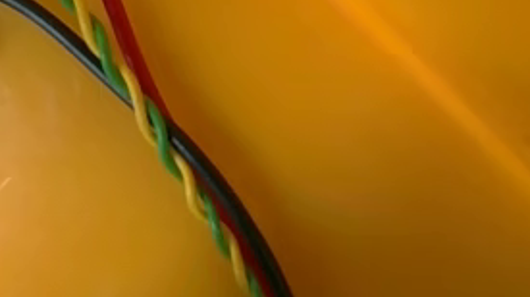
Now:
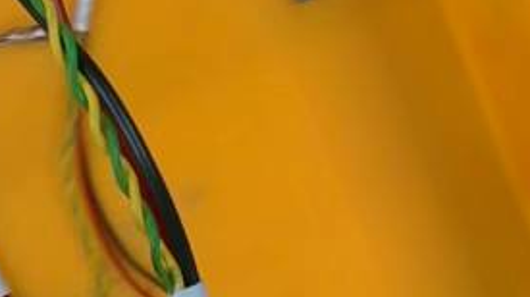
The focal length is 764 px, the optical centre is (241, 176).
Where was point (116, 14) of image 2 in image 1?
out of view
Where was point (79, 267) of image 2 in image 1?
out of view
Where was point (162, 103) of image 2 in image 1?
out of view
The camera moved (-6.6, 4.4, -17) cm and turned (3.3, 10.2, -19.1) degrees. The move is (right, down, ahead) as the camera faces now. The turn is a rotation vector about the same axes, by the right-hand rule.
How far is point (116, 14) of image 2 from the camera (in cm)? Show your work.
In image 1: out of view, so can't triangulate
Depth by eye ≈ 24.6 cm
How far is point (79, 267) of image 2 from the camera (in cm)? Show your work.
In image 1: out of view, so can't triangulate
Depth by eye ≈ 26.6 cm
